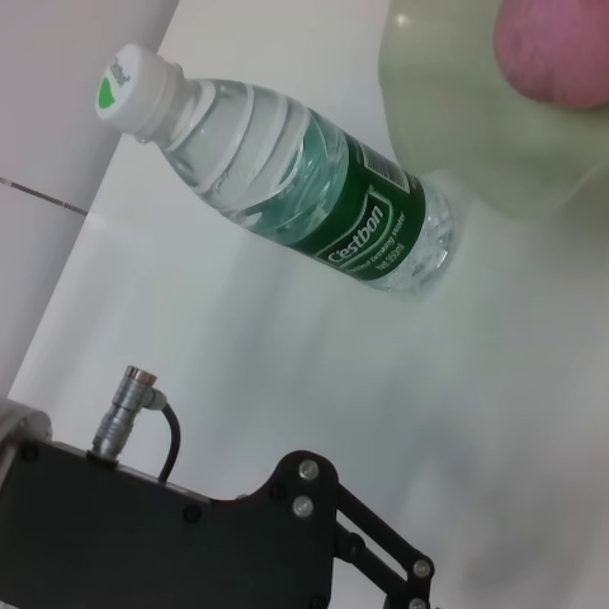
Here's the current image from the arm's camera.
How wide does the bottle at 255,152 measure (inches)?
Roughly 2.2 inches.

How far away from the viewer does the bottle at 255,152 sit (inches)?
Roughly 12.2 inches.

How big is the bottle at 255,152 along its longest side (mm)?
Roughly 179 millimetres.

